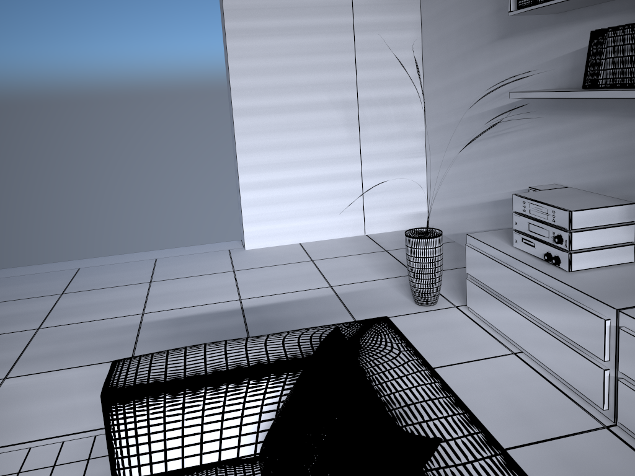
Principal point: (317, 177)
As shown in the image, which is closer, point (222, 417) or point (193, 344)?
point (222, 417)

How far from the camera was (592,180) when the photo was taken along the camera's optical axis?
282cm

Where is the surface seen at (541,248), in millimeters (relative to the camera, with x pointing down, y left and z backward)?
(328, -1032, -2523)

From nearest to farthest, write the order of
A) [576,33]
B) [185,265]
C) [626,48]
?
[626,48] < [576,33] < [185,265]

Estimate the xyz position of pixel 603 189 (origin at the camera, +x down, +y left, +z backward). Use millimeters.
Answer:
(64, -1438, -2753)

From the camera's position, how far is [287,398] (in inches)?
54.4

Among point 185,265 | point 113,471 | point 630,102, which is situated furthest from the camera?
point 185,265

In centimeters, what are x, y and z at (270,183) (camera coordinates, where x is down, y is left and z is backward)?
(5, 39, -461)

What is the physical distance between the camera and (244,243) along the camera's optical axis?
463 centimetres

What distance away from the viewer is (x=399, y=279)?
146 inches

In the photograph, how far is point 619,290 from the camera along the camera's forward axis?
2135 millimetres

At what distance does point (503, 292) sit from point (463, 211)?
163cm

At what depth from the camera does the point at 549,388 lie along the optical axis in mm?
2293

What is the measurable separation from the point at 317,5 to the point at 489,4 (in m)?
1.46

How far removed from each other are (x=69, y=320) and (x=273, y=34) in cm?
259

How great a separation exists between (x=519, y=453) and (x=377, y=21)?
11.6 ft

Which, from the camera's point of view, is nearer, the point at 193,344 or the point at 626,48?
the point at 626,48

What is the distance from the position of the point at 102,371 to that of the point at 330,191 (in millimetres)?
2490

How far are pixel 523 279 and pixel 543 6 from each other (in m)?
1.31

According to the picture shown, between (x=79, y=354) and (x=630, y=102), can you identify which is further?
(x=79, y=354)

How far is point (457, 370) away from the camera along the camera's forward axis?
248 cm

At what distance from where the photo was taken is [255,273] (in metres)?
4.03

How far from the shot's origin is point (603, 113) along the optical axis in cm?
270
